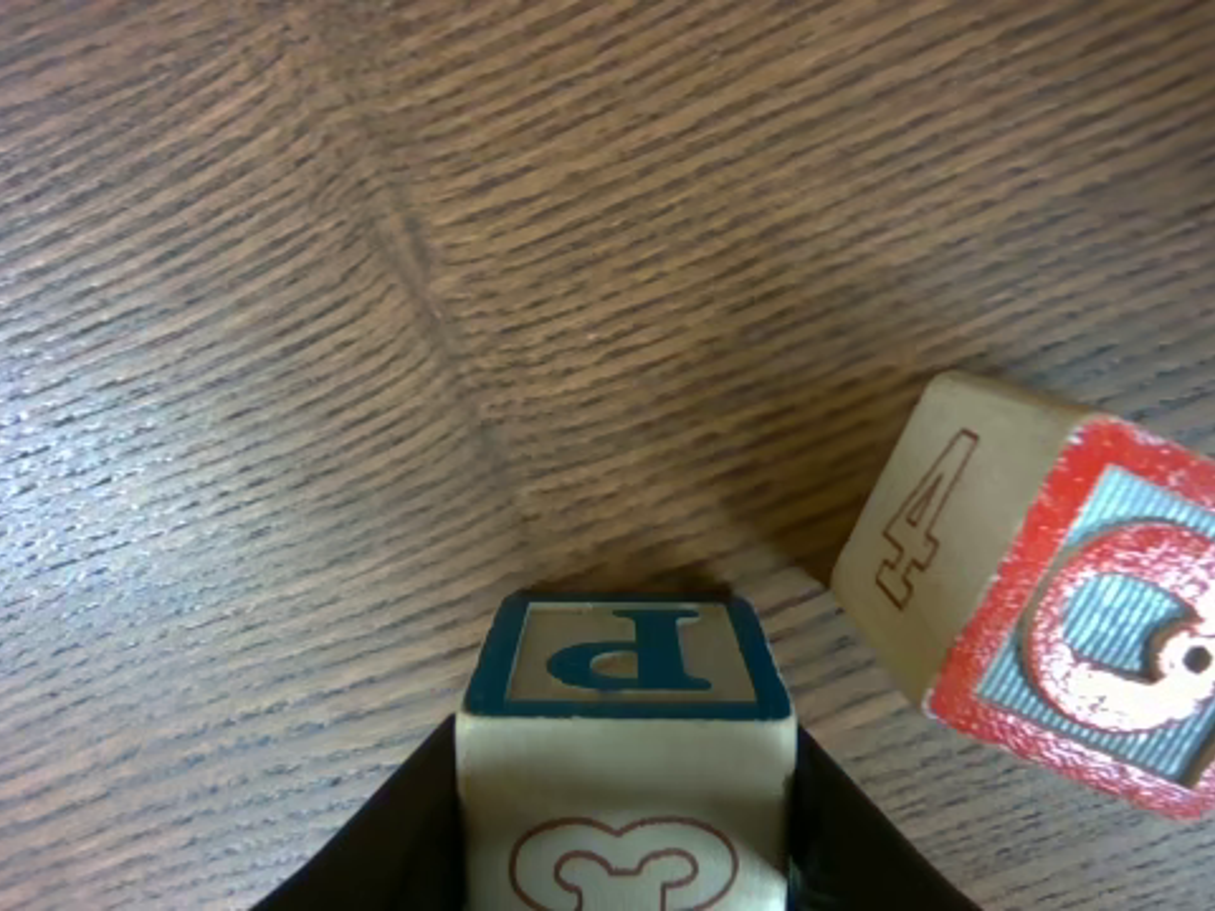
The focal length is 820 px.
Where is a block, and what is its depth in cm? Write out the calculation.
Location: (1097, 593)
Edge pixels: (1018, 752), (1161, 441)
Apparent size = √((1161 - 1018)² + (752 - 441)²) = 342 px
True size ≈ 2.8 cm
Depth = focal length × true size / apparent size = 820 × 2.8 / 342 = 6.7 cm
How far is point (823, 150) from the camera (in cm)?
8.9
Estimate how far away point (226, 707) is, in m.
0.10
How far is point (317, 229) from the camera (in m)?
0.09
